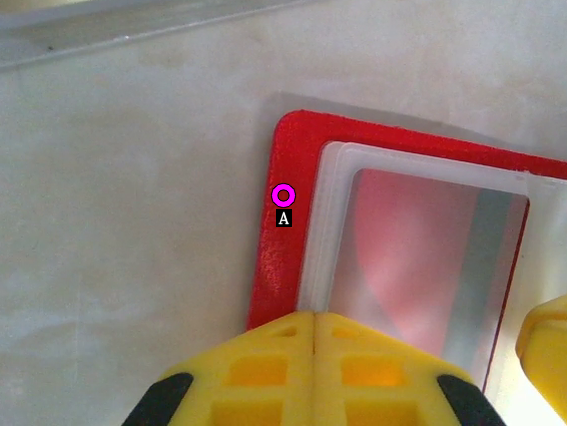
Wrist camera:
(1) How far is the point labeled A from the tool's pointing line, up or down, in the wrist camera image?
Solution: About 31mm up.
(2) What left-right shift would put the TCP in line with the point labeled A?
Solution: Looks like 7mm left.
